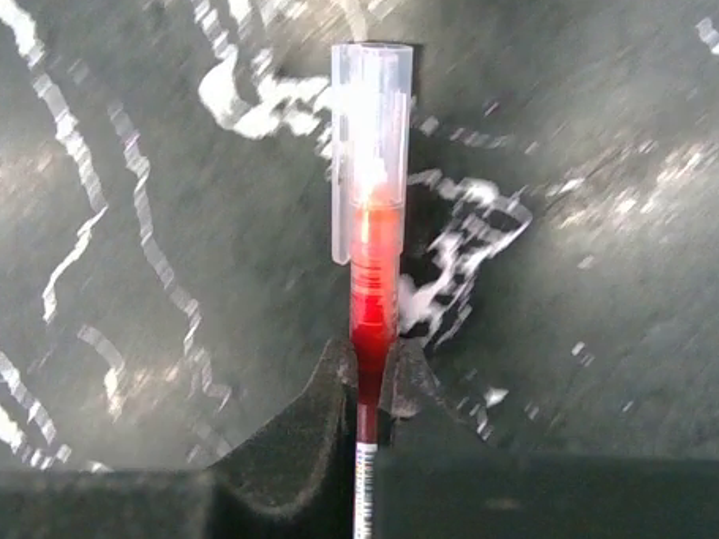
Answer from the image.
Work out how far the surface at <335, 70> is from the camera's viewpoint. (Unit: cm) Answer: It's 13.3 cm away.
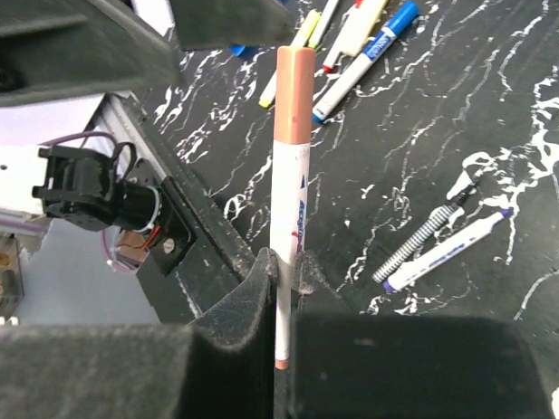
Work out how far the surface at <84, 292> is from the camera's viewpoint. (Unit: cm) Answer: It's 63.4 cm away.
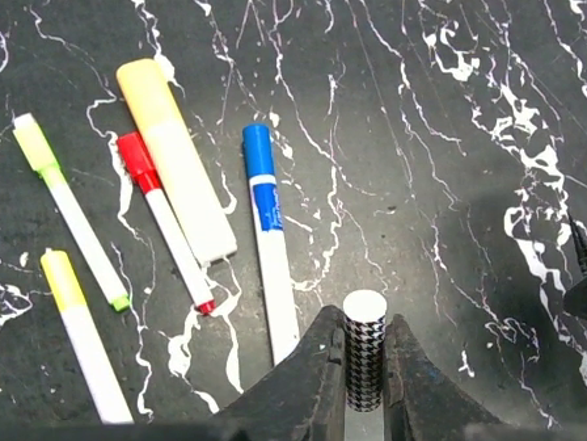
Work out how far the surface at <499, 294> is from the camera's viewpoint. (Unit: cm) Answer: It's 33.1 cm away.
